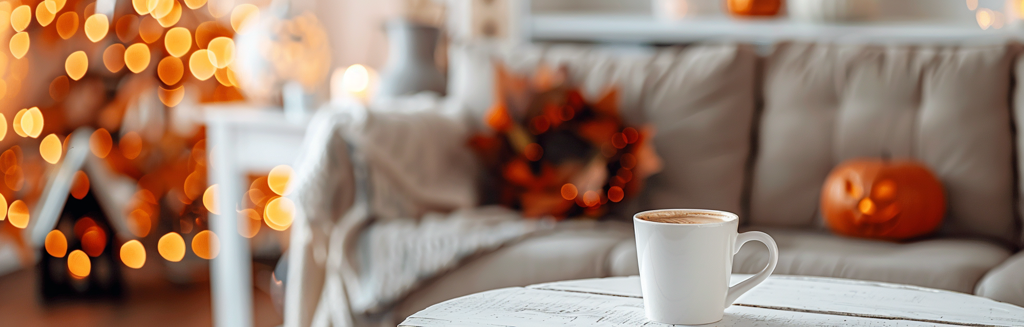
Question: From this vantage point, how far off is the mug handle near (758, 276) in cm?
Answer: 89.4 cm

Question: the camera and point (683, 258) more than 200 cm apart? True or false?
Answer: false

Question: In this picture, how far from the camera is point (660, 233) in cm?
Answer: 87.2 cm

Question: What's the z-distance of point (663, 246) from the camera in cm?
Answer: 87.4 cm

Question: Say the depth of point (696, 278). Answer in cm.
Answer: 86.9 cm

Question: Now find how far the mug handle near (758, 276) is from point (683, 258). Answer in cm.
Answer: 7.0 cm

